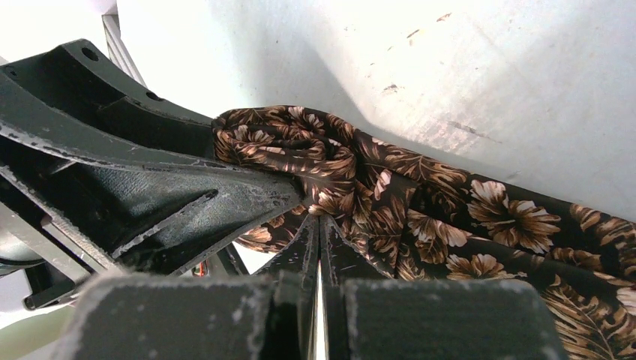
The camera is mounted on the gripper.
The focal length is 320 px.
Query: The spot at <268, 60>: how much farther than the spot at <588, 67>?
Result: The spot at <268, 60> is farther by 9.7 centimetres.
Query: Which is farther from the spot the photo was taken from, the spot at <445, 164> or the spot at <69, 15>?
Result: It would be the spot at <69, 15>.
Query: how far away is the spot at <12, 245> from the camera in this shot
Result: It's about 13.8 centimetres away.
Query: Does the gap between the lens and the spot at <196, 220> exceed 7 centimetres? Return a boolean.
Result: true
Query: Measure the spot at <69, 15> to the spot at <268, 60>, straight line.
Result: It's about 42.7 centimetres.
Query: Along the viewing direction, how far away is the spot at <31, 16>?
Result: I'd say 40.3 centimetres.
